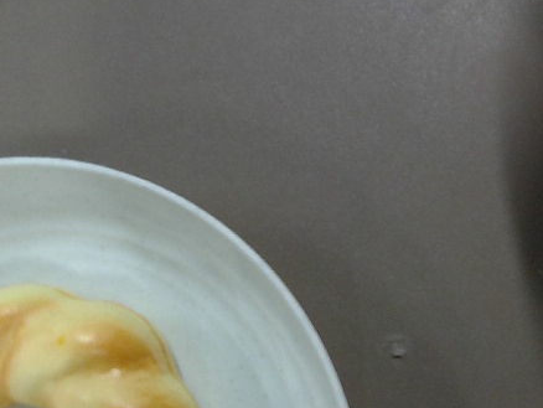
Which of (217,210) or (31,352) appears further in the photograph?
(217,210)

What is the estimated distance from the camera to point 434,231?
0.17 meters

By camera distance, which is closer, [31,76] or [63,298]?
[63,298]

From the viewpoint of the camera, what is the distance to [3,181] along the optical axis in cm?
17.1

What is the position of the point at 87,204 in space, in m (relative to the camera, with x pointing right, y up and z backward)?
(-0.054, 0.000, -0.172)

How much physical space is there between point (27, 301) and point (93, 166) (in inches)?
1.70

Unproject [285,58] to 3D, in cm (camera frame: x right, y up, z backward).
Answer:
(0.5, 4.6, -18.1)

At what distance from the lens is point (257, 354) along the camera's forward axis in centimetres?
16.5

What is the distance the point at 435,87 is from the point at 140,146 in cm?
9.5

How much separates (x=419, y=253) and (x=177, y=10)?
110 millimetres

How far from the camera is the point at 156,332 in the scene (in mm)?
172

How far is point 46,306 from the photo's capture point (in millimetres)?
168

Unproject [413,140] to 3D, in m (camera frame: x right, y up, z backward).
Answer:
(0.043, 0.019, -0.170)

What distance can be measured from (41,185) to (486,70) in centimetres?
13.5

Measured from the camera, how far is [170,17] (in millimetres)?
191

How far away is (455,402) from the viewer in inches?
6.31

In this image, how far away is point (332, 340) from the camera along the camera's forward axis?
170mm

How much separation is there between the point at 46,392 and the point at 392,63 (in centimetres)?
13.6

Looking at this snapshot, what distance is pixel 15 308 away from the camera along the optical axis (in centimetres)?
16.8
